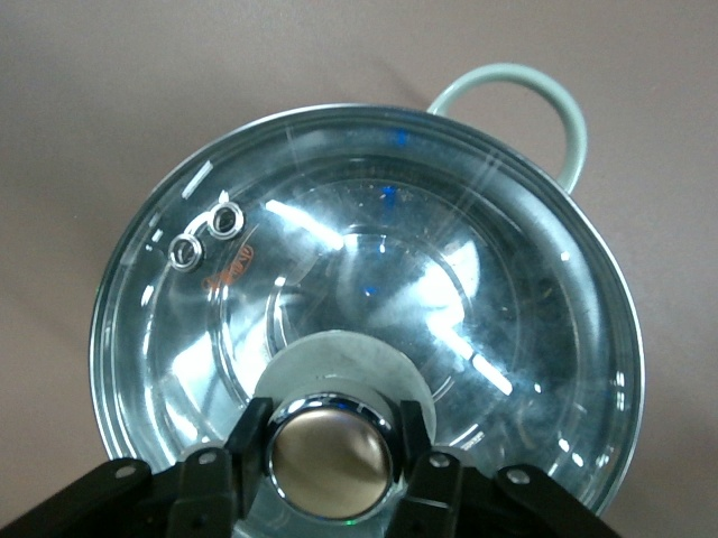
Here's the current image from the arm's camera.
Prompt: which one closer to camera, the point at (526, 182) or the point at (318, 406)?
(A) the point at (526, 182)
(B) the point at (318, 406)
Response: B

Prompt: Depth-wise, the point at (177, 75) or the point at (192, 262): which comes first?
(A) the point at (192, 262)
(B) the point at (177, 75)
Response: A

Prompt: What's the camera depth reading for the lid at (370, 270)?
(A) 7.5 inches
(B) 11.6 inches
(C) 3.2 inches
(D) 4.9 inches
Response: A

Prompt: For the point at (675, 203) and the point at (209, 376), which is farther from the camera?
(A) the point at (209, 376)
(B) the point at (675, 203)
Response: B

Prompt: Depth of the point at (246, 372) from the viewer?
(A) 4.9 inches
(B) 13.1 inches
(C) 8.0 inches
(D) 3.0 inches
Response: C

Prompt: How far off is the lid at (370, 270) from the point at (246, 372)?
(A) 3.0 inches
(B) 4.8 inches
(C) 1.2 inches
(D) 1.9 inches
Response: A

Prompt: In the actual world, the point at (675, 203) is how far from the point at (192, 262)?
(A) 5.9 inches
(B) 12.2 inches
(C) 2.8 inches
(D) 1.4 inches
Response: B

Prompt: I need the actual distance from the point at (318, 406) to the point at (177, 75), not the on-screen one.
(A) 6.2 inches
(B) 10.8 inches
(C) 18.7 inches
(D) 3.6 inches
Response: B

